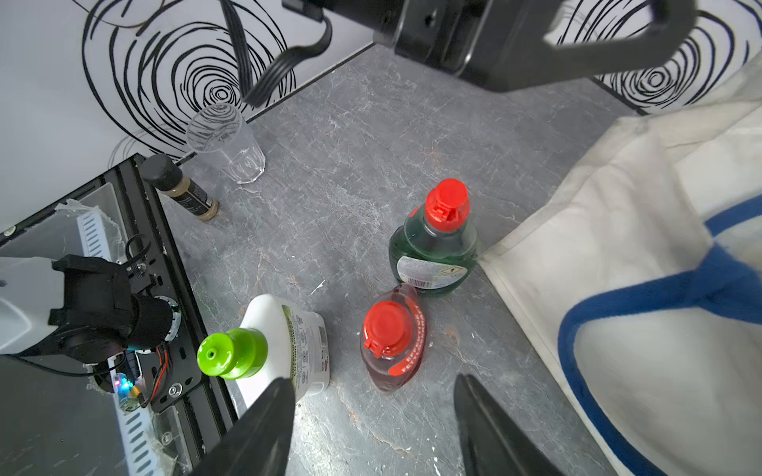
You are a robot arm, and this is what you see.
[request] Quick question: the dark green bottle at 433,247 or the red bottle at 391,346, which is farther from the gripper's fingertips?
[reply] the dark green bottle
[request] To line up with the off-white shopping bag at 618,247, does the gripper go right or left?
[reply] right
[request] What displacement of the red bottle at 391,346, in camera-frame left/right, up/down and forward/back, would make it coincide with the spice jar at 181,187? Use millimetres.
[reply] 273 mm to the left, then 120 mm up, then 217 mm forward
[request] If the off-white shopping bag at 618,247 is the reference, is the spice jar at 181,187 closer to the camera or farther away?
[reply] farther
